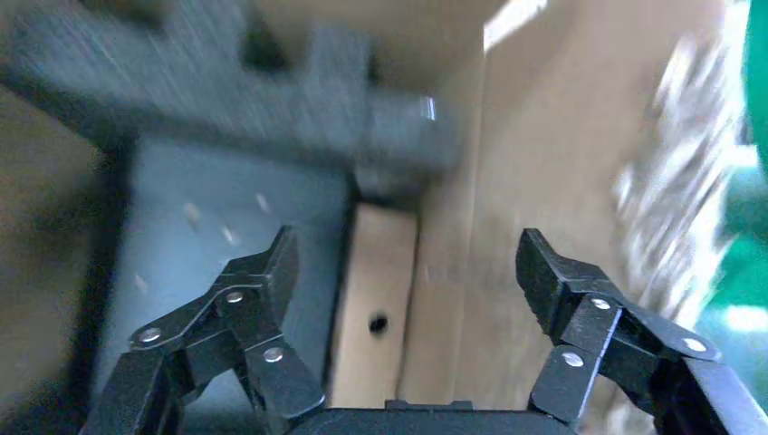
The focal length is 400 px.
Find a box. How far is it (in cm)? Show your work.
Position in the image: (408, 262)
Endpoints: (339, 303), (405, 312)
Apparent size = sqrt((405 - 339)^2 + (312 - 303)^2) = 67 px
True size ≈ 5.7 cm
Depth = focal length * true size / apparent size = 400 * 5.7 / 67 = 34.0 cm
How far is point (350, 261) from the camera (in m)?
0.332
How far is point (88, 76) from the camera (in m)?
0.224
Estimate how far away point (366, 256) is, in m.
0.334
